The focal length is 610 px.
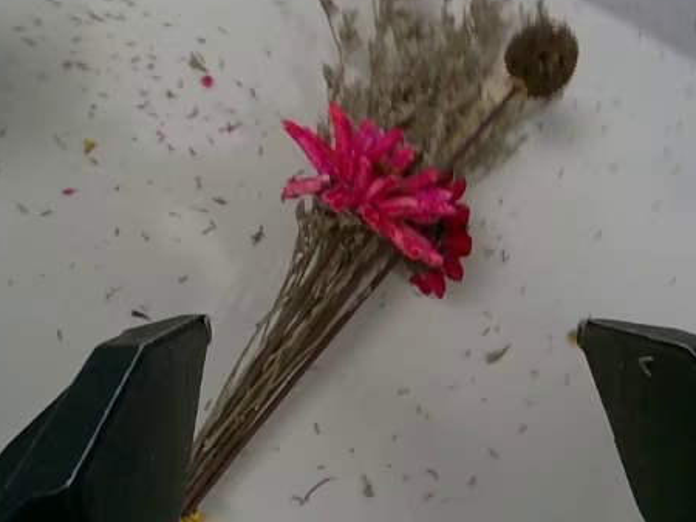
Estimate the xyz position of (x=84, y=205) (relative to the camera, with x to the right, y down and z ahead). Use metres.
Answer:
(-0.098, -0.021, 0.228)

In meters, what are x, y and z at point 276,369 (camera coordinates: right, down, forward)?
(-0.024, 0.037, 0.207)

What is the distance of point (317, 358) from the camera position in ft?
0.73

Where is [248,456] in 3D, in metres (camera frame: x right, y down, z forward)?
(-0.034, 0.067, 0.208)

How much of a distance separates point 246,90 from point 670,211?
0.693 ft

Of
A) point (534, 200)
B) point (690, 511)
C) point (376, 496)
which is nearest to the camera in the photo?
point (690, 511)

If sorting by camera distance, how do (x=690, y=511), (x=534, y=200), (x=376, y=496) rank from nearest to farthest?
(x=690, y=511)
(x=376, y=496)
(x=534, y=200)

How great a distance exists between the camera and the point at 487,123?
0.27 meters

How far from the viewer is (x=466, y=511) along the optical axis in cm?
21.9

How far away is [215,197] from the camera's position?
242mm

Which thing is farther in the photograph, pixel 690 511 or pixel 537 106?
pixel 537 106

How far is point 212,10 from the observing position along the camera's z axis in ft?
0.91

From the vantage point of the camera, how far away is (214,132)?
25.4cm

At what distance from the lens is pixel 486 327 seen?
250 millimetres

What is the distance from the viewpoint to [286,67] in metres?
0.27

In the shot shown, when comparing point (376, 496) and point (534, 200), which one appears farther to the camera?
point (534, 200)

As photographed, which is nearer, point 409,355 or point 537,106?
point 409,355

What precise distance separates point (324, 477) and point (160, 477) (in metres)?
0.14

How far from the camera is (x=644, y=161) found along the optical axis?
308 millimetres

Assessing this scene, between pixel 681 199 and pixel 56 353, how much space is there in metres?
0.29

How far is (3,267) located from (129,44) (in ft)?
0.36

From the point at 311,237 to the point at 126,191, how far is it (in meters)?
0.08
